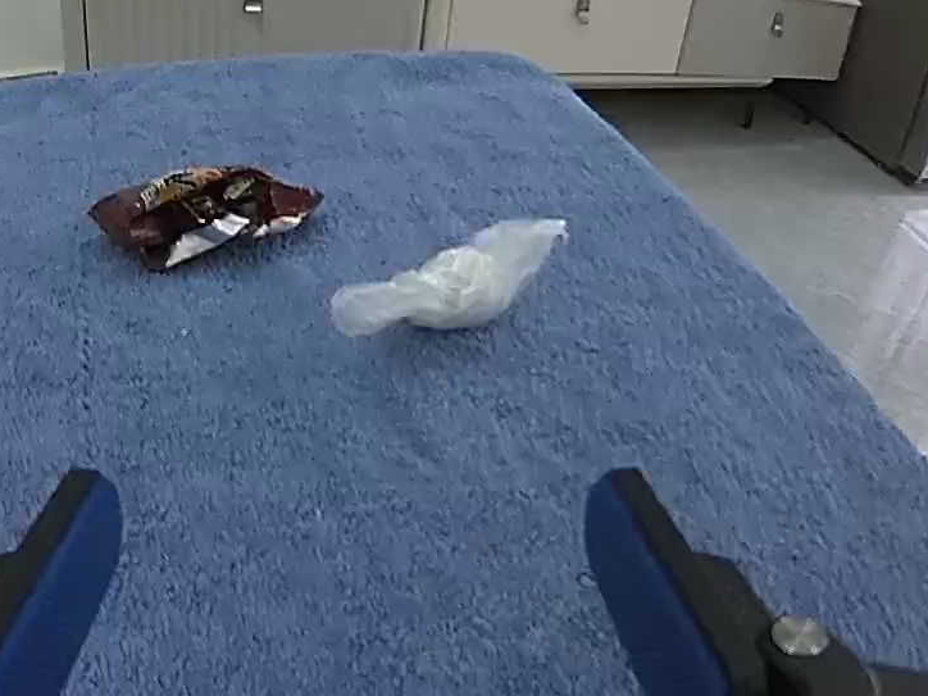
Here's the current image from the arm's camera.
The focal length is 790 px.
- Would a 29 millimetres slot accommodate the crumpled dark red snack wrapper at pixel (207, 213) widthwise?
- No.
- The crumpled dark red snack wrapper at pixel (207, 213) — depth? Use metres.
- About 0.36 metres.
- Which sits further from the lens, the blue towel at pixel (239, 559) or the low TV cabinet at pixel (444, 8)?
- The low TV cabinet.
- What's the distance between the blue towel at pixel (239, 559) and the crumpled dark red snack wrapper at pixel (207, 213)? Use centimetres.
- About 17 centimetres.
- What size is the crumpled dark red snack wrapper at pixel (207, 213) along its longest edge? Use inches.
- About 4 inches.
